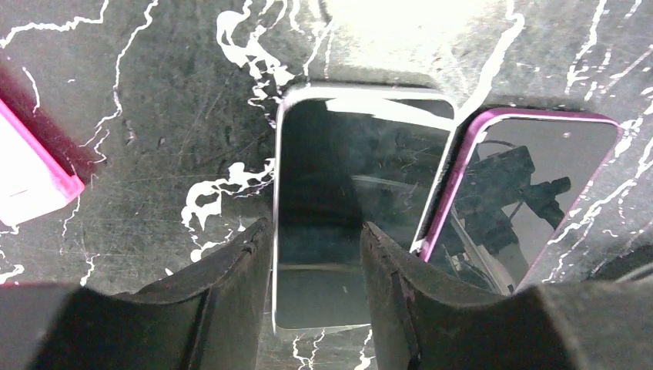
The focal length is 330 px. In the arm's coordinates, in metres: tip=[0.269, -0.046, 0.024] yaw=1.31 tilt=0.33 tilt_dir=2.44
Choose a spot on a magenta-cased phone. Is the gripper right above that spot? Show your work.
Magenta-cased phone: pixel (524, 186)
Going straight down, the gripper lands at: (314, 222)
Offset right in the image ≈ 0.102 m
Offset up in the image ≈ 0.011 m
Image right, in the arm's axes = (cos(yaw), sin(yaw)) = (cos(1.31), sin(1.31)) = (0.258, 0.966)
Image up, in the arm's axes = (-sin(yaw), cos(yaw)) = (-0.966, 0.258)
Move = offset right * image right + offset up * image up = 0.102 * (0.258, 0.966) + 0.011 * (-0.966, 0.258) = (0.016, 0.101) m
New position = tip + move = (0.269, -0.046) + (0.016, 0.101) = (0.285, 0.055) m
Length of the move = sqrt(0.016^2 + 0.101^2) = 0.102 m
Lined up (within 0.02 m)? 0.102 >= 0.02, so no
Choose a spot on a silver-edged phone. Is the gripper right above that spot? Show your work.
Silver-edged phone: pixel (346, 177)
Going straight down, the gripper lands at: (314, 222)
Offset right in the image ≈ 0.014 m
Offset up in the image ≈ 0.024 m
Image right, in the arm's axes = (cos(yaw), sin(yaw)) = (cos(1.31), sin(1.31)) = (0.258, 0.966)
Image up, in the arm's axes = (-sin(yaw), cos(yaw)) = (-0.966, 0.258)
Move = offset right * image right + offset up * image up = 0.014 * (0.258, 0.966) + 0.024 * (-0.966, 0.258) = (-0.020, 0.020) m
New position = tip + move = (0.269, -0.046) + (-0.020, 0.020) = (0.249, -0.026) m
Length of the move = sqrt((-0.020)^2 + 0.020^2) = 0.028 m
Lined up (within 0.02 m)? 0.028 >= 0.02, so no
